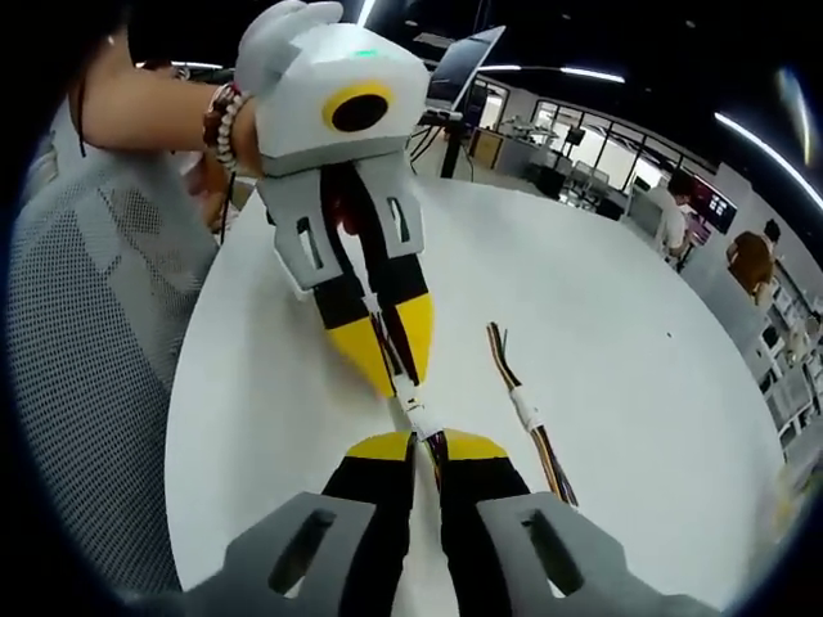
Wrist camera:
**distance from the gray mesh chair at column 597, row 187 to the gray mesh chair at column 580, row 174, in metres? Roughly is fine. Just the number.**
0.39

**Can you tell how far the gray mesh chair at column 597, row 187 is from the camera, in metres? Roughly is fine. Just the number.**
3.86

